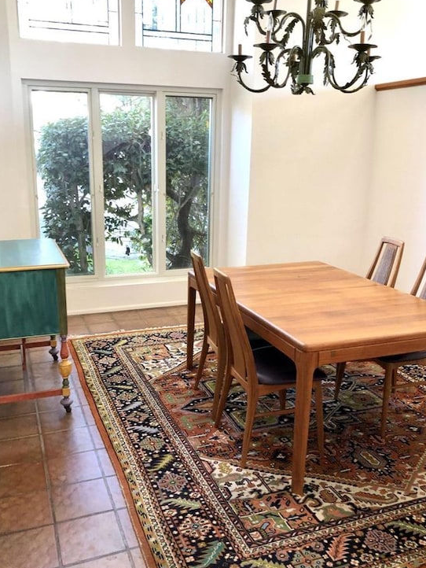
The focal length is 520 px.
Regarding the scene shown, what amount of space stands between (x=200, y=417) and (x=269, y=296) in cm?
80

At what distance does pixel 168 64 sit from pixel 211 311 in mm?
2664

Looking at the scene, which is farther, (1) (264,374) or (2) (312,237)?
(2) (312,237)

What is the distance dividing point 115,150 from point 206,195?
96cm

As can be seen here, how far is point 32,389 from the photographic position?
10.7ft

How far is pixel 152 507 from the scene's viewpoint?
7.27 feet

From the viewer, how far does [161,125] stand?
471 cm

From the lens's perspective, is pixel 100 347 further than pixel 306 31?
Yes

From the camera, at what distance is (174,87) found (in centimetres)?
464

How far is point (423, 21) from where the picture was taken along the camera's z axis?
15.3ft

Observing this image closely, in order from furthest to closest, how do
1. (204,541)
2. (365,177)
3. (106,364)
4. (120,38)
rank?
1. (365,177)
2. (120,38)
3. (106,364)
4. (204,541)

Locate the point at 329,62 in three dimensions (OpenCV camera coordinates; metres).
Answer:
(0.64, -1.21, 2.87)

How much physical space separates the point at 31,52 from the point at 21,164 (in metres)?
0.87

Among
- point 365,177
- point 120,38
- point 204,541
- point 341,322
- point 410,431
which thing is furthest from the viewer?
point 365,177

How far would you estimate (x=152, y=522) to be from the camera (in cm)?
213

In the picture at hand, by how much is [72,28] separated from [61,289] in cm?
260

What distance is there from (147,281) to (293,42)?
2497 millimetres

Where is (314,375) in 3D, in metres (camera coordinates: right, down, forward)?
(0.49, 0.44, 2.51)

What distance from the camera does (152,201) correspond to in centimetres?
489

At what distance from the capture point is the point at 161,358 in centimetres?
376

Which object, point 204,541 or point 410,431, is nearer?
point 204,541

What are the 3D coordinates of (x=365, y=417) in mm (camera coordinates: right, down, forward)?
(877, 765, 3005)

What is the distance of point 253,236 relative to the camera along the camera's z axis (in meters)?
4.77
